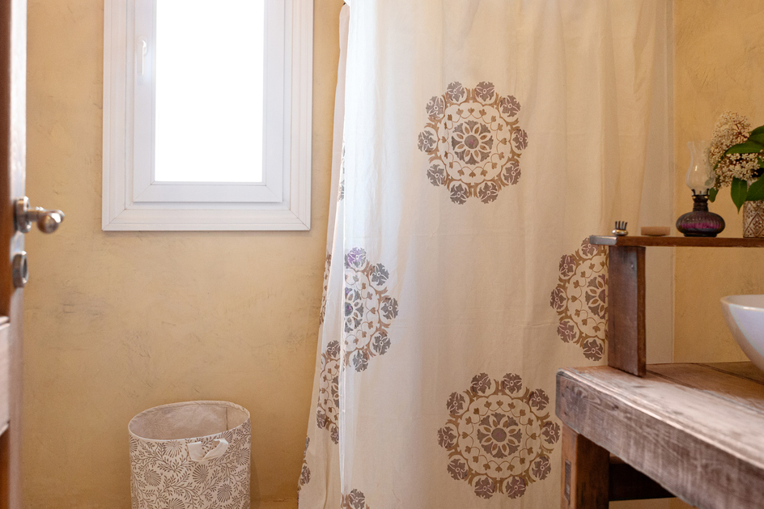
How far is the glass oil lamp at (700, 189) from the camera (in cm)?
108.5
